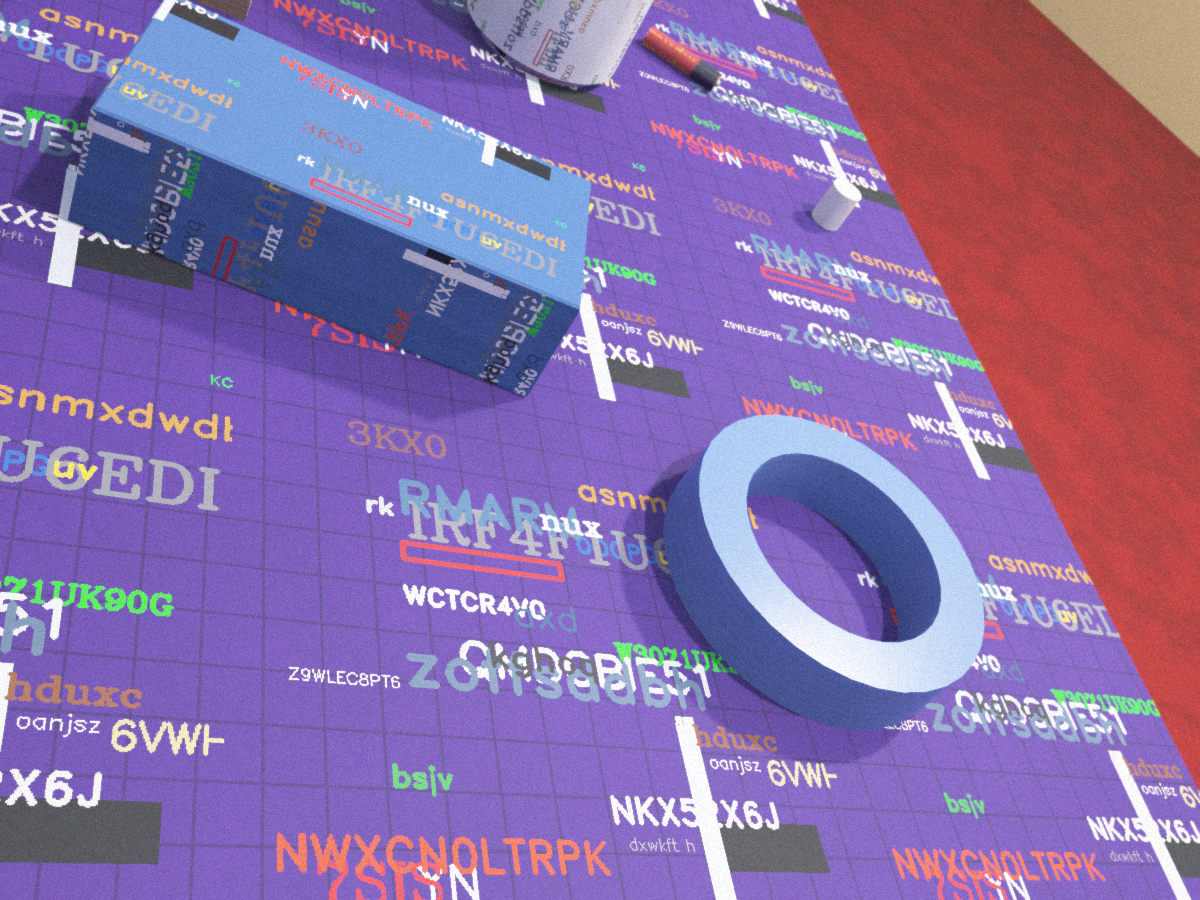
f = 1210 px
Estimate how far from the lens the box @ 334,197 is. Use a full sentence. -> The box @ 334,197 sits 14.2 in from the camera.
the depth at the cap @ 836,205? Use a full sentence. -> From the lens, the cap @ 836,205 is about 22.9 in away.
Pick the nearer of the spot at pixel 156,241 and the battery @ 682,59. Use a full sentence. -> Between the spot at pixel 156,241 and the battery @ 682,59, the one closer to the camera is the spot at pixel 156,241.
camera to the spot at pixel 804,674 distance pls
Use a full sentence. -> In this image, the depth of the spot at pixel 804,674 is roughly 14.2 in.
